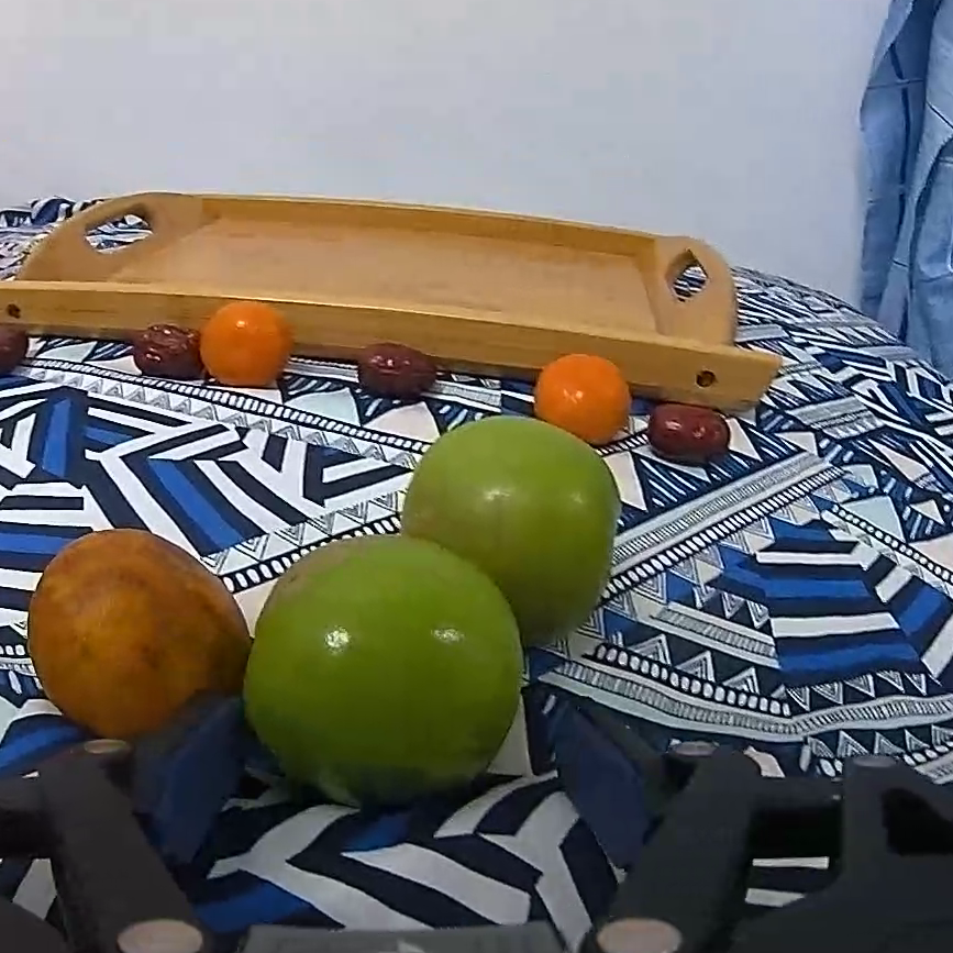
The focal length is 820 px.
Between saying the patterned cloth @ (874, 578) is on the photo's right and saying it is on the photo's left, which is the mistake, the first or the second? The second
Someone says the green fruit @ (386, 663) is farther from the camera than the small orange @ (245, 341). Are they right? No
